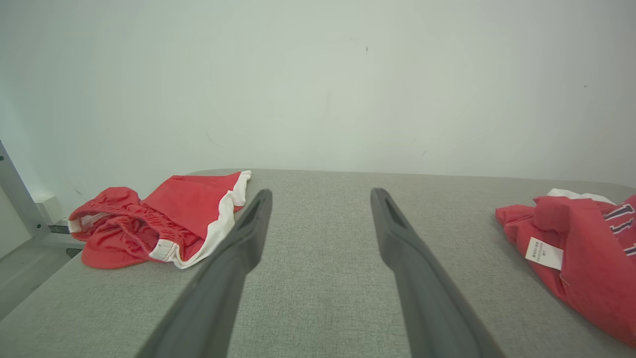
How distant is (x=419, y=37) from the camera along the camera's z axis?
53.8cm

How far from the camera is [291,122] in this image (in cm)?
61.8

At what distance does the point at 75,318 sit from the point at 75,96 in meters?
0.663

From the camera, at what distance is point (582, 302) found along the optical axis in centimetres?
20.7

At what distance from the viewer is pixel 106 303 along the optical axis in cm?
22.5

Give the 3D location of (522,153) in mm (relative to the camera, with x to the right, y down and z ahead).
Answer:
(561, -97, 643)

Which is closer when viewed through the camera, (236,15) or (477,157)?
(236,15)

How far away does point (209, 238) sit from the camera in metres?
0.265

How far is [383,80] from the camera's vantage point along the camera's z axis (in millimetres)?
576

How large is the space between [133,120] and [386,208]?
75.7 cm

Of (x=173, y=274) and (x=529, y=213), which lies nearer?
(x=173, y=274)

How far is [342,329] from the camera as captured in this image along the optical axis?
0.207m

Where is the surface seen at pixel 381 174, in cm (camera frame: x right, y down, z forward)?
(12.5, -2.9, 48.2)

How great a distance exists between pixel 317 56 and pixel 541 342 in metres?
0.606

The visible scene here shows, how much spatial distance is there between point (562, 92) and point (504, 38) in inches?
8.61

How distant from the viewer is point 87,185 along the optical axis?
2.274 ft

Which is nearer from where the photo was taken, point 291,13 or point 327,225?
point 327,225

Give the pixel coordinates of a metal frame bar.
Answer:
(20, 199)
